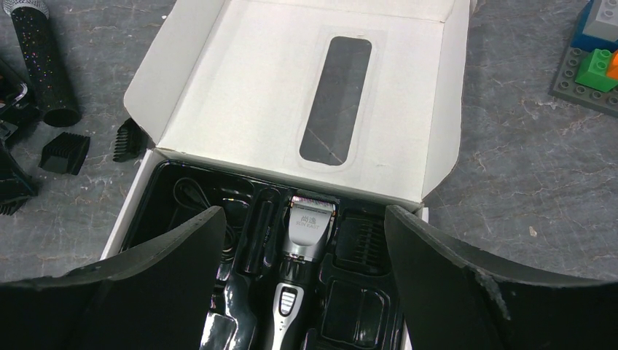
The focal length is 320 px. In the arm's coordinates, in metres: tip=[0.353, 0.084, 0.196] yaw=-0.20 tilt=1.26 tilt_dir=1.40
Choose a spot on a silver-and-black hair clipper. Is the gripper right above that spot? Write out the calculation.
Silver-and-black hair clipper: pixel (312, 213)
Going straight down, the gripper lands at: (321, 252)
Gap right in the picture ≈ -0.009 m
Gap up in the picture ≈ 0.037 m
Picture right, in the arm's axes = (cos(yaw), sin(yaw)) = (cos(-0.20), sin(-0.20)) = (0.980, -0.199)
Picture up, in the arm's axes = (-sin(yaw), cos(yaw)) = (0.199, 0.980)
Move = gap right · picture right + gap up · picture up = -0.009 · (0.980, -0.199) + 0.037 · (0.199, 0.980) = (-0.001, 0.038) m
Target = tip + move = (0.353, 0.084) + (-0.001, 0.038) = (0.352, 0.122) m
Length of the move = √((-0.001)² + 0.038²) = 0.038 m
Lined up (within 0.02 m)? 0.038 ≥ 0.02, so no
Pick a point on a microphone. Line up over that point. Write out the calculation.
Microphone: pixel (48, 96)
Going straight down, the gripper lands at: (321, 252)
Gap right in the picture ≈ -0.329 m
Gap up in the picture ≈ 0.190 m
Picture right, in the arm's axes = (cos(yaw), sin(yaw)) = (cos(-0.20), sin(-0.20)) = (0.980, -0.199)
Picture up, in the arm's axes = (-sin(yaw), cos(yaw)) = (0.199, 0.980)
Move = gap right · picture right + gap up · picture up = -0.329 · (0.980, -0.199) + 0.190 · (0.199, 0.980) = (-0.285, 0.252) m
Target = tip + move = (0.353, 0.084) + (-0.285, 0.252) = (0.068, 0.336) m
Length of the move = √((-0.285)² + 0.252²) = 0.380 m
Lined up already (within 0.02 m)? 0.380 ≥ 0.02, so no
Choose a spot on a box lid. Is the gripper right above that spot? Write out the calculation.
Box lid: pixel (219, 98)
Going straight down, the gripper lands at: (321, 252)
Gap right in the picture ≈ -0.102 m
Gap up in the picture ≈ 0.155 m
Picture right, in the arm's axes = (cos(yaw), sin(yaw)) = (cos(-0.20), sin(-0.20)) = (0.980, -0.199)
Picture up, in the arm's axes = (-sin(yaw), cos(yaw)) = (0.199, 0.980)
Move = gap right · picture right + gap up · picture up = -0.102 · (0.980, -0.199) + 0.155 · (0.199, 0.980) = (-0.069, 0.172) m
Target = tip + move = (0.353, 0.084) + (-0.069, 0.172) = (0.284, 0.256) m
Length of the move = √((-0.069)² + 0.172²) = 0.185 m
Lined up (within 0.02 m)? 0.185 ≥ 0.02, so no
